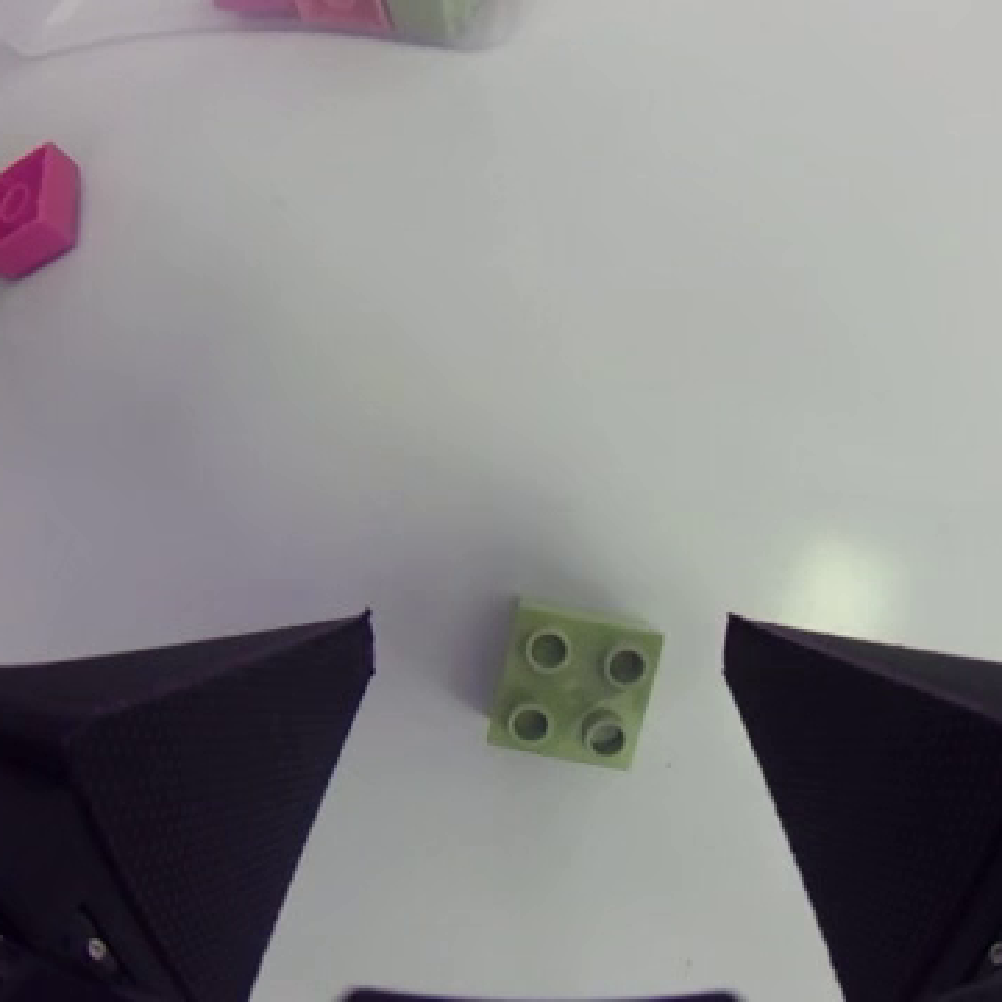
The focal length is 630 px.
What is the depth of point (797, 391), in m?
0.154
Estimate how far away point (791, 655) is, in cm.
9.1
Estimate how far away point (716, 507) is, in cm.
15.0
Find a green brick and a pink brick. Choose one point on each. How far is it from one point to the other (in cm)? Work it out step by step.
Green brick: pixel (591, 705), depth ≈ 12.8 cm
Pink brick: pixel (40, 235), depth ≈ 13.4 cm
Difference in the image plane ≈ 20.4 cm
Depth difference = 13.4 - 12.8 = 0.6 cm
Total distance = sqrt(difference in the image plane^2 + depth difference^2) = sqrt(20.4^2 + 0.6^2) = 20.4 cm
